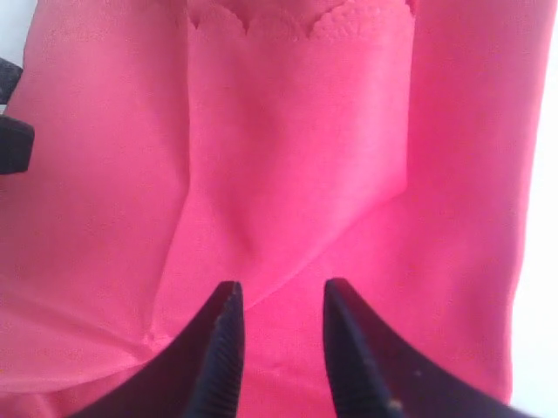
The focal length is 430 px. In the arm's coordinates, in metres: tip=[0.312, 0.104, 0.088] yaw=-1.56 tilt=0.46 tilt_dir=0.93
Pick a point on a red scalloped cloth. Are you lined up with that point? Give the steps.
Red scalloped cloth: at (407, 171)
Spot straight below the gripper: (350, 246)
Gap right in the image ≈ 0.024 m
Gap up in the image ≈ 0.038 m
Image right, in the arm's axes = (cos(yaw), sin(yaw)) = (cos(-1.56), sin(-1.56)) = (0.011, -1.000)
Image up, in the arm's axes = (-sin(yaw), cos(yaw)) = (1.000, 0.011)
Move = gap right * image right + gap up * image up = 0.024 * (0.011, -1.000) + 0.038 * (1.000, 0.011) = (0.038, -0.024) m
Target = tip + move = (0.312, 0.104) + (0.038, -0.024) = (0.350, 0.080) m
Length of the move = sqrt(0.038^2 + (-0.024)^2) = 0.045 m
Lined up (within 0.02 m)? 0.045 >= 0.02, so no
